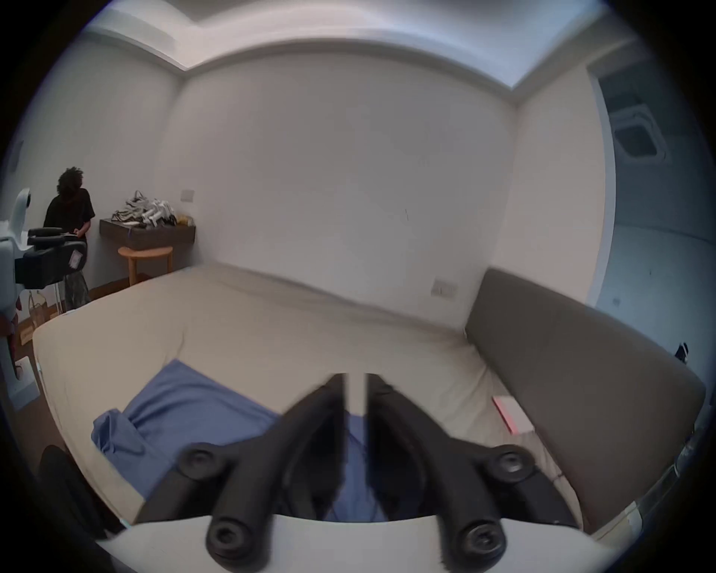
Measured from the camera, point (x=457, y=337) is 1.29 m away.
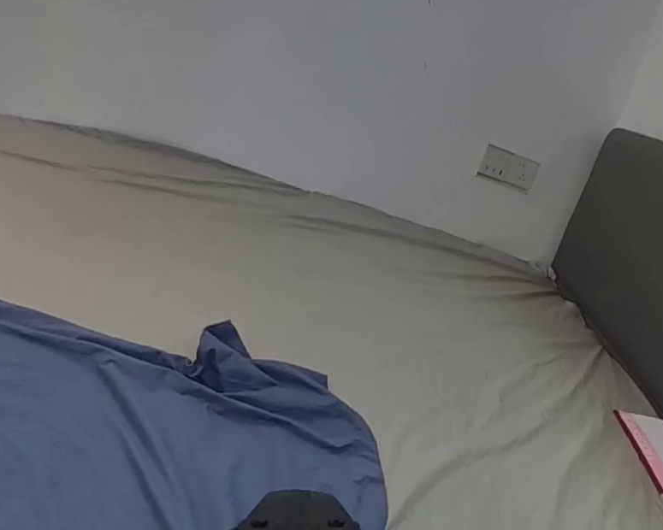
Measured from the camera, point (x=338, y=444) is 0.52 m away.
